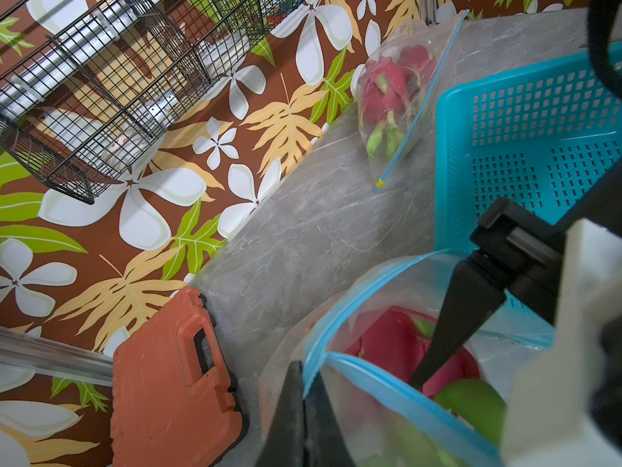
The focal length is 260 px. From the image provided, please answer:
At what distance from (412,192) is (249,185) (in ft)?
1.22

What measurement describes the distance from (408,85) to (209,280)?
1.806 ft

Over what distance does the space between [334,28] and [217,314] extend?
65.7cm

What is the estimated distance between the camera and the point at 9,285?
0.41 meters

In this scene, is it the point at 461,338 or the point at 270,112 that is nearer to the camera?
the point at 461,338

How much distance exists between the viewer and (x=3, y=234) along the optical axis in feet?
1.25

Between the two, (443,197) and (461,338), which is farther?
(443,197)

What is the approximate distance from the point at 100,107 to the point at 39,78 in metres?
0.07

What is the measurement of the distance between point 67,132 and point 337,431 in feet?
1.74

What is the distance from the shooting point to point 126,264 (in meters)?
0.52

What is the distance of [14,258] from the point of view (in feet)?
1.31

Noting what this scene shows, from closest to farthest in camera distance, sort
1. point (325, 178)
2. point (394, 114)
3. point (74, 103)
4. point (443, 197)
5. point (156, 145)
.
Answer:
point (443, 197), point (74, 103), point (156, 145), point (394, 114), point (325, 178)

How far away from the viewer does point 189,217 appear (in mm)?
565

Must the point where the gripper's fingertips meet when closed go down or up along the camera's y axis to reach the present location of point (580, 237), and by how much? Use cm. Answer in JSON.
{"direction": "up", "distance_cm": 4.8}

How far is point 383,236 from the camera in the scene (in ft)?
1.47

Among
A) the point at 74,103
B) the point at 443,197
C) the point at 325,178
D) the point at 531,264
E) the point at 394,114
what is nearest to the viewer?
the point at 531,264

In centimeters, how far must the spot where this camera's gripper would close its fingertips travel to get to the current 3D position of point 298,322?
34.2

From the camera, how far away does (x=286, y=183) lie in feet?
2.07

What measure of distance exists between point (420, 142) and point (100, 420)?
78.8cm

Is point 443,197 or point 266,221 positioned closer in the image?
point 443,197

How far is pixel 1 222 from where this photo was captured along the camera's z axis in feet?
1.23

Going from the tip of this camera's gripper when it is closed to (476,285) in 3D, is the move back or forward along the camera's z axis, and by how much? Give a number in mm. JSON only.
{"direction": "forward", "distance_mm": 18}

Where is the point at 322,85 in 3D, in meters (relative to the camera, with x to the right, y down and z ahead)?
(0.029, -0.350, 0.659)

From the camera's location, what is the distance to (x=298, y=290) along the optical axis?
459 mm

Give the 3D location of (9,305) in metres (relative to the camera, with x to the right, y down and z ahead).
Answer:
(-0.505, 0.113, 0.418)

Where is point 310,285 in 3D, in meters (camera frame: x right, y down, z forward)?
(-0.002, 0.084, 0.455)

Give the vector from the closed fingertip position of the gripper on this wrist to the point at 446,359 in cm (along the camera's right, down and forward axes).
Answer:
(6.9, 0.7, 3.4)
